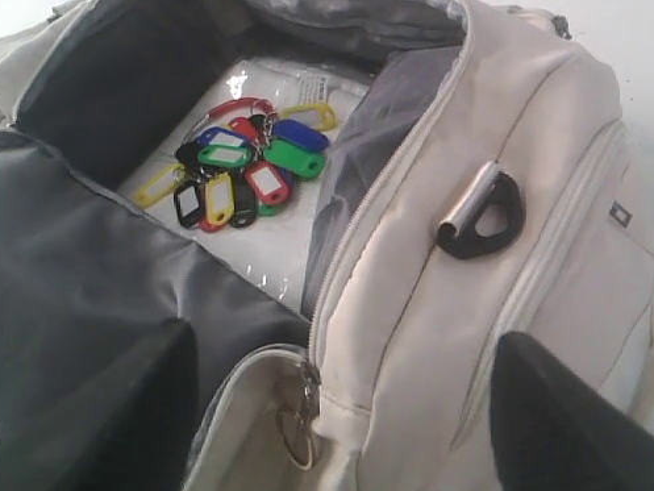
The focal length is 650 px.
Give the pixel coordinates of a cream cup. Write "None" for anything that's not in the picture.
None
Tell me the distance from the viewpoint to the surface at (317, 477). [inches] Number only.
11.6
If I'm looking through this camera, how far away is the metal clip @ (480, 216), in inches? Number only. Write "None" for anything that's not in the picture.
11.4
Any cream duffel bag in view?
yes
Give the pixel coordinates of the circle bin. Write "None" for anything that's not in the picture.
None
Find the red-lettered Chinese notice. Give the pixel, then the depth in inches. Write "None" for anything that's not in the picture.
None
